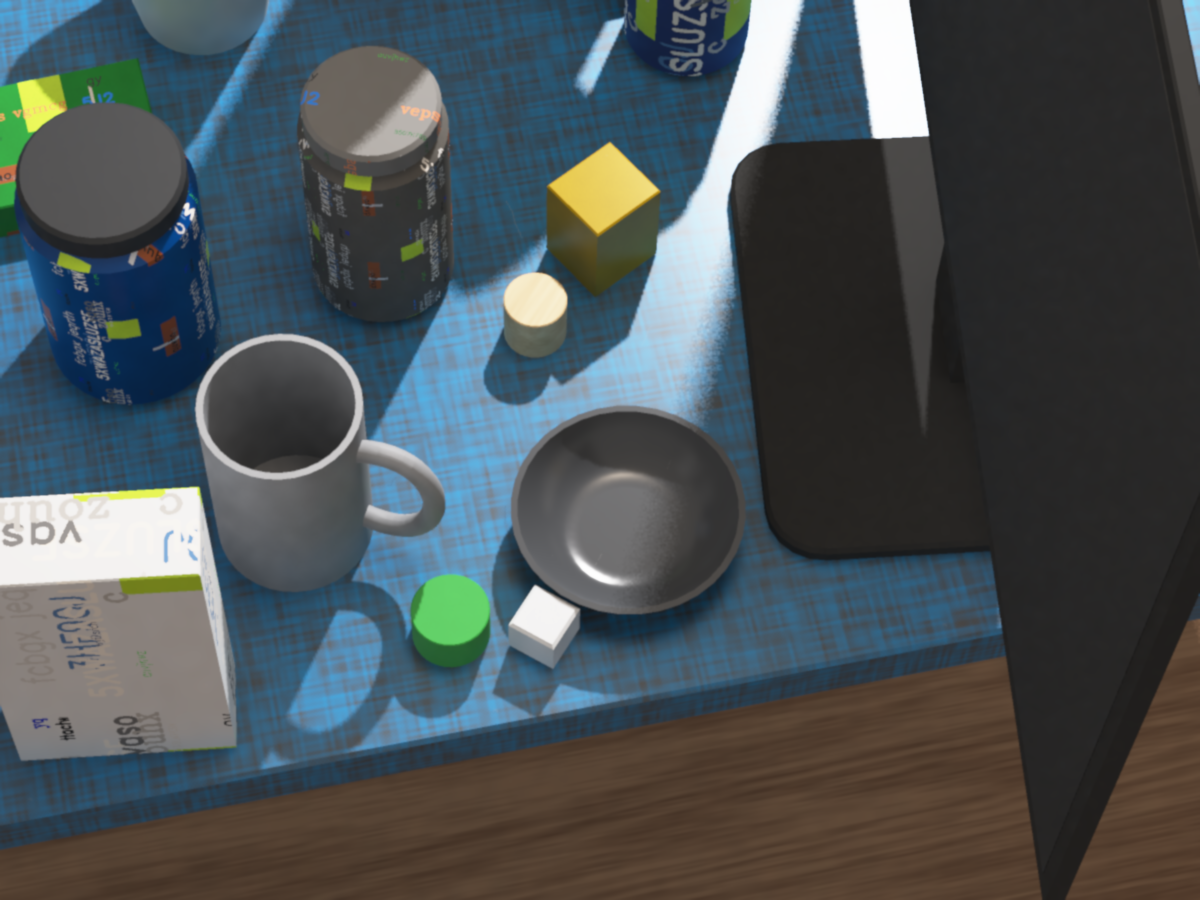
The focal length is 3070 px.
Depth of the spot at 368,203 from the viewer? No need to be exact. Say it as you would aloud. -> One hundred thirty-three centimetres
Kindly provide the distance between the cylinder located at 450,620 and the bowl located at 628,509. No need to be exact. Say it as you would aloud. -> Ten centimetres
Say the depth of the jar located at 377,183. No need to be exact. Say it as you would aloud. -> One hundred thirty-two centimetres
